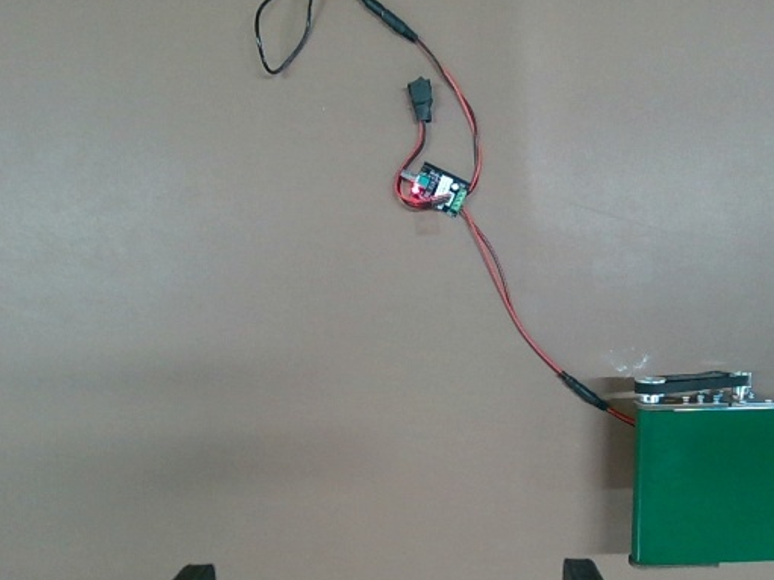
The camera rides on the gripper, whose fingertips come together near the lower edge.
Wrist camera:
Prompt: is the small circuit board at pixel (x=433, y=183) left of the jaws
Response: no

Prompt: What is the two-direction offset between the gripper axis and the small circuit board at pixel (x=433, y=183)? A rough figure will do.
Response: The in-plane displacement from the gripper axis to the small circuit board at pixel (x=433, y=183) amounts to 1 cm right and 19 cm up.

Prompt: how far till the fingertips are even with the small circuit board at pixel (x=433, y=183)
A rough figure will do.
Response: In the pointing direction, the distance still to close between the jaws and the small circuit board at pixel (x=433, y=183) is 41 cm.

